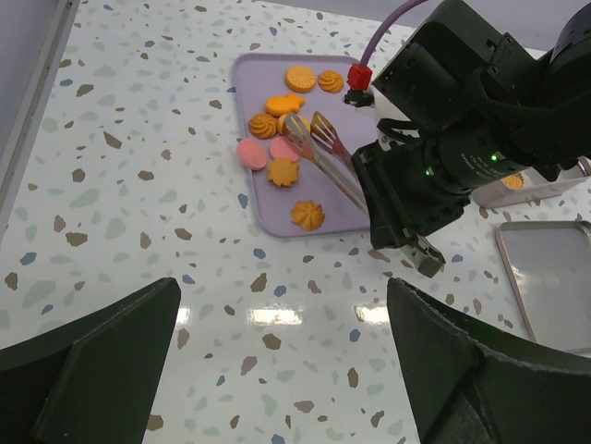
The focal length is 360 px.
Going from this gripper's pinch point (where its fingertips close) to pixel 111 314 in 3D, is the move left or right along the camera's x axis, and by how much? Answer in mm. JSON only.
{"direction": "left", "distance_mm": 45}

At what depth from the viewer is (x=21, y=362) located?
6.7 cm

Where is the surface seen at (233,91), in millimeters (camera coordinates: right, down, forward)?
(-101, -197, 528)

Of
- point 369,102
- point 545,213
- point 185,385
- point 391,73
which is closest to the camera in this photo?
point 391,73

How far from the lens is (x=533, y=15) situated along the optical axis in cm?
70.4

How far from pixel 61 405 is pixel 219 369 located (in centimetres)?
31.9

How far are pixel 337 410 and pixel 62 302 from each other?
307 millimetres

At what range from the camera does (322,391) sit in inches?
15.07

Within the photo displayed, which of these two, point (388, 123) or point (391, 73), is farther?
point (388, 123)

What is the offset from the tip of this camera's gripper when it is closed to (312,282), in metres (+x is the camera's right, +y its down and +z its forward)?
(0.021, 0.044, 0.283)

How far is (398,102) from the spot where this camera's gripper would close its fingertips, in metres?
0.165

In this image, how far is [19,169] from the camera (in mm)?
416

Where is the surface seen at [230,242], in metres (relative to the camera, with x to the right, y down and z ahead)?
(-0.085, 0.021, 0.430)

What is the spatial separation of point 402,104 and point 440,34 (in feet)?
0.159

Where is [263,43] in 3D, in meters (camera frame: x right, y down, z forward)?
(-0.062, -0.295, 0.583)

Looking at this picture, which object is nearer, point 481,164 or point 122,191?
point 481,164

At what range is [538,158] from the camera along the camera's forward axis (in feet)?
0.706

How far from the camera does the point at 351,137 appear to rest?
535 mm

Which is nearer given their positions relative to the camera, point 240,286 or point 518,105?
point 518,105

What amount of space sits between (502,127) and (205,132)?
0.372m

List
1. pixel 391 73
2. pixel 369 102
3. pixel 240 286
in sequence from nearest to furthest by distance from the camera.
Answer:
pixel 391 73
pixel 369 102
pixel 240 286

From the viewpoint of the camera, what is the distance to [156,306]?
0.123 meters

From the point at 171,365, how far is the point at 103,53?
1.442 ft

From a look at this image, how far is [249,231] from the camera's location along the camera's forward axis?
44.1cm

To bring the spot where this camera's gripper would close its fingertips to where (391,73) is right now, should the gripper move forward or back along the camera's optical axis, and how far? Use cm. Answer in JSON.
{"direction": "forward", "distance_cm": 8.5}

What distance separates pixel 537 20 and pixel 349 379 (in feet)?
2.574

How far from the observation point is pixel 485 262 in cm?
49.6
